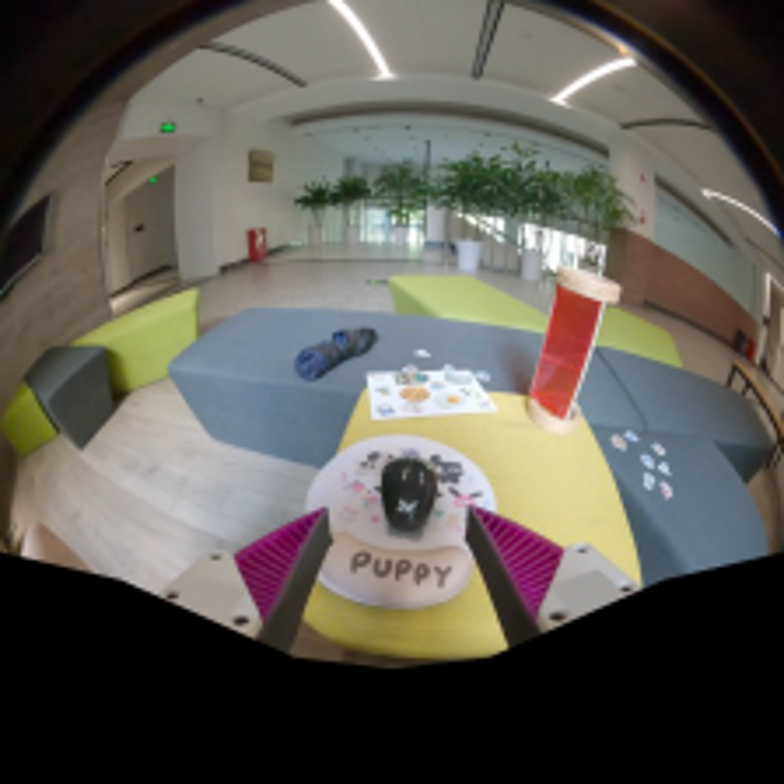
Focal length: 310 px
Set the gripper width for the black mouse near (411,488): how wide is it (m)? about 0.056 m
